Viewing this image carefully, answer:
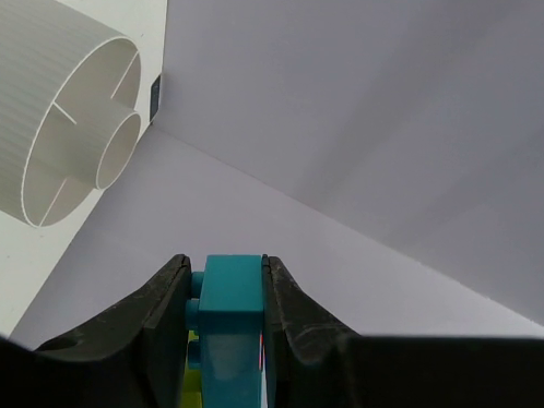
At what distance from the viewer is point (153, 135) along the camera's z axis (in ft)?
2.82

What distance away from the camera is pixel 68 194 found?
0.33 meters

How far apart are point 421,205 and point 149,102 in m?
0.51

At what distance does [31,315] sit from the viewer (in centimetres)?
66.7

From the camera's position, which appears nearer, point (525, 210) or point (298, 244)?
point (525, 210)

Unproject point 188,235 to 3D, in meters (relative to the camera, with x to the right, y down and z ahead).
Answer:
(-0.159, 0.059, 0.802)

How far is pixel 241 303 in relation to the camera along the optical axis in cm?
12.2

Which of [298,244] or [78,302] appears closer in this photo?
[78,302]

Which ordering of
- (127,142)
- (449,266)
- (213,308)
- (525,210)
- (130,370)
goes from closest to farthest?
(130,370), (213,308), (127,142), (525,210), (449,266)

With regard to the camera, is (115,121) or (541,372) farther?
(115,121)

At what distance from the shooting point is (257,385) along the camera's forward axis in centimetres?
13.2

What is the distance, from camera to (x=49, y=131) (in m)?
0.27

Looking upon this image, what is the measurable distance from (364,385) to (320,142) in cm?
70.6

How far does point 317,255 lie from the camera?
86.6 centimetres

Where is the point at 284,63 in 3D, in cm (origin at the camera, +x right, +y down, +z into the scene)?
(1.7, -19.8, 61.4)

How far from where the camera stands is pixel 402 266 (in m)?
0.92

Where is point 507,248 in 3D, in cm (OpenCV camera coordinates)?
(41.8, 7.9, 78.7)

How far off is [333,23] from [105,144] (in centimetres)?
36.7

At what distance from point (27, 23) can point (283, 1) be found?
360 mm

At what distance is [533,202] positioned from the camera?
666mm

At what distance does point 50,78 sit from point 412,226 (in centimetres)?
72.9

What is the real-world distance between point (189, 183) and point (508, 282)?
66.8 centimetres

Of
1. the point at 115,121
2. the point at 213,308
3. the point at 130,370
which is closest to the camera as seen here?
the point at 130,370
